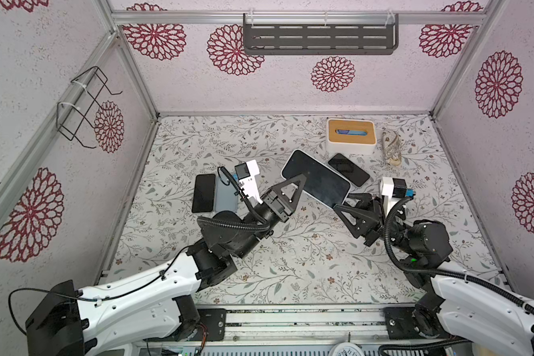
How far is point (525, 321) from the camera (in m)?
0.455
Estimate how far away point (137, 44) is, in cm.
102.5
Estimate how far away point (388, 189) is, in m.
0.586
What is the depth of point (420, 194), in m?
1.006
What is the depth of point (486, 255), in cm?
87.7
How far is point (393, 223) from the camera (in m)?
0.632
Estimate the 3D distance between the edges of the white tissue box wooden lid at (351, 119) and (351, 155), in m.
0.137
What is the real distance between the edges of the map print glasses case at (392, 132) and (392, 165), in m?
0.134
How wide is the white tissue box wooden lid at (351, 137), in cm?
18.8
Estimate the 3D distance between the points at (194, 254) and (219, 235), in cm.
9.2
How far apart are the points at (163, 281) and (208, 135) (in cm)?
72.3
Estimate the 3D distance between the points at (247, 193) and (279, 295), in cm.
37.5
